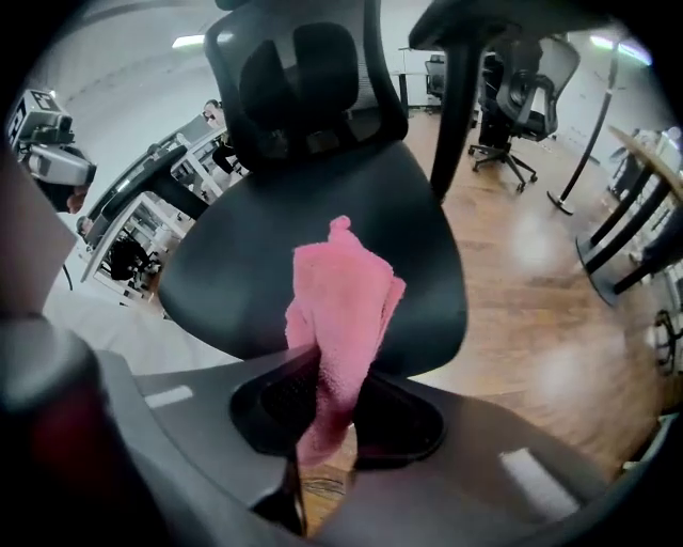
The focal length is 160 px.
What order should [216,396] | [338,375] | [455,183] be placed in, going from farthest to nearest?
[455,183], [338,375], [216,396]

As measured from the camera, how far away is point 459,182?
878mm

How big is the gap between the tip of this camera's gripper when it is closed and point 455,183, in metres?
1.274

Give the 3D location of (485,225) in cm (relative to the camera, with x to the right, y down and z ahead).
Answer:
(77.2, -24.3, 68.3)

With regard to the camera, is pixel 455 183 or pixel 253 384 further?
pixel 455 183

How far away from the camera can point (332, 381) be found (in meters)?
0.083

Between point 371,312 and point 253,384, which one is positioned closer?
point 253,384

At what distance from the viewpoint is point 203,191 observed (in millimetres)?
1991

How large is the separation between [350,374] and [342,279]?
5.5 cm

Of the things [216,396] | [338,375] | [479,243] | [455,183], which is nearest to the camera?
[216,396]

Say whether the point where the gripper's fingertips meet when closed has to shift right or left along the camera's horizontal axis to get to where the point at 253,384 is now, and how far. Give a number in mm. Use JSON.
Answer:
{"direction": "left", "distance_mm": 25}

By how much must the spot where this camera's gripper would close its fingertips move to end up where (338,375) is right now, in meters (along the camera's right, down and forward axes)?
(0.005, 0.007, -0.024)

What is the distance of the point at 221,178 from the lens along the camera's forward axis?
82.50 inches

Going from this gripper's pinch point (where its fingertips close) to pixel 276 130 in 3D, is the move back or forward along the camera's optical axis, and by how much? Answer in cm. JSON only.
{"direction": "forward", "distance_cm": 21.5}

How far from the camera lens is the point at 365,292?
0.288 ft

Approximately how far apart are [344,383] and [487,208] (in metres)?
1.162

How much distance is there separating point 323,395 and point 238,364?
0.059 metres

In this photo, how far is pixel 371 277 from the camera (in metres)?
0.089

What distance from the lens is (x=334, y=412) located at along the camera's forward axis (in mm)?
82

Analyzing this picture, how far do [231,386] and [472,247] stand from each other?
0.919m

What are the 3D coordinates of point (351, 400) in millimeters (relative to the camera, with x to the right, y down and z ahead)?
(6, 78, 81)

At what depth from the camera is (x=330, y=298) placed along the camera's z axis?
9.2 centimetres

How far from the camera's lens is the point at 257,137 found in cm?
33.0

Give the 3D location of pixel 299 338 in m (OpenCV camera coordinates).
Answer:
(-0.029, 0.045, 0.102)

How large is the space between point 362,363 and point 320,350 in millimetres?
26

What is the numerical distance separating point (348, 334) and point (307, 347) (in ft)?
0.083

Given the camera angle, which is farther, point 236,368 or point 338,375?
point 338,375
